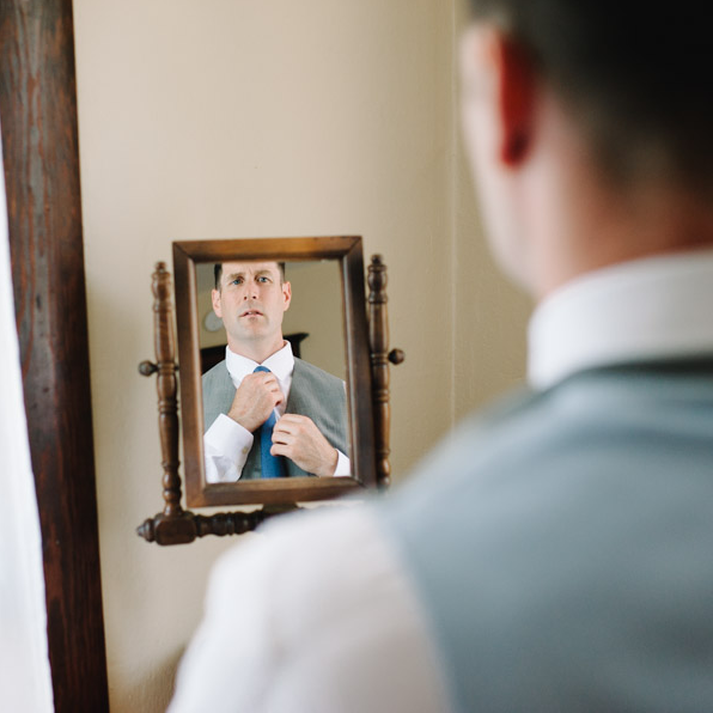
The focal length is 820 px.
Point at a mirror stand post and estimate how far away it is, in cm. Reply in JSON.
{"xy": [170, 432], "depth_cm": 105.1}
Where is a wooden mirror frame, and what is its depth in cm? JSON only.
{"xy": [190, 387], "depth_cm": 104.2}
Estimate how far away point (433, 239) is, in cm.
128.4
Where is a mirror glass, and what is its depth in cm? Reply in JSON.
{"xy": [296, 358], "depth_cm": 106.3}
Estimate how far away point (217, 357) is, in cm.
105.9
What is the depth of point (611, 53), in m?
0.424
